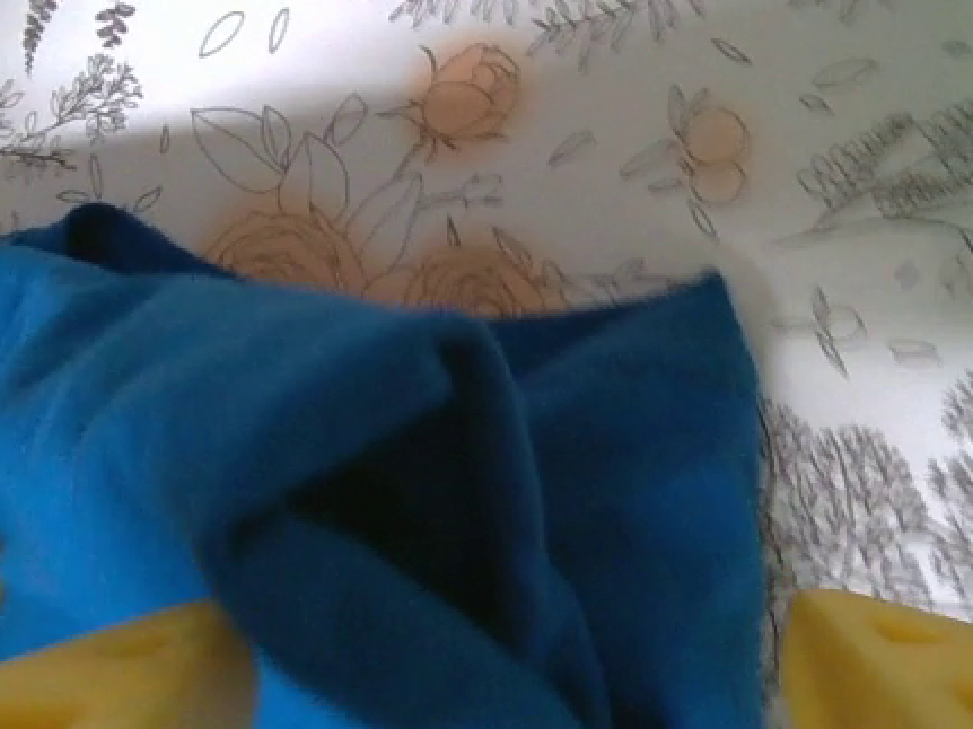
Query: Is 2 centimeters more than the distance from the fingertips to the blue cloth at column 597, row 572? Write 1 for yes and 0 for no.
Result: 0
